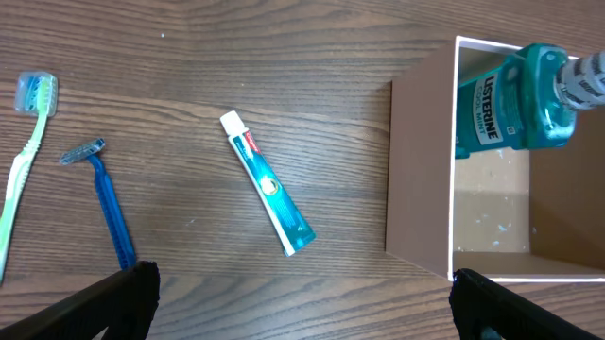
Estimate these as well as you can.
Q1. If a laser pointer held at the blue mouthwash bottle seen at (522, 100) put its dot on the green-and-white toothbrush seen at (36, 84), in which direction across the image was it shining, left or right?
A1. Left

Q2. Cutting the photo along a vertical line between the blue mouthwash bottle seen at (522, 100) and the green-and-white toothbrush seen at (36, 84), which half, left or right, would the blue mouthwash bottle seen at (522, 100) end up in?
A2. Right

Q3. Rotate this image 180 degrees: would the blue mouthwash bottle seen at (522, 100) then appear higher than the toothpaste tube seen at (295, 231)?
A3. No

